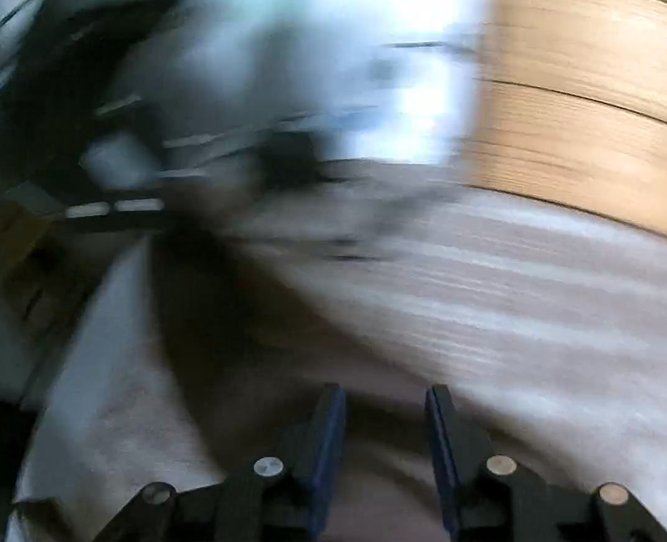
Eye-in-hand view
depth of the pale cover at (x=600, y=353) (centimetres) = 18.0
distance camera to the spot at (x=223, y=381) (centimetres) = 21.5
the spot at (x=666, y=180)/the spot at (x=423, y=496) farther from lens = spot at (x=666, y=180)
dist the pale cover at (x=600, y=353) to the spot at (x=192, y=447) (centimetres) = 24.5
distance from camera to the spot at (x=192, y=447) (centimetres) = 19.1
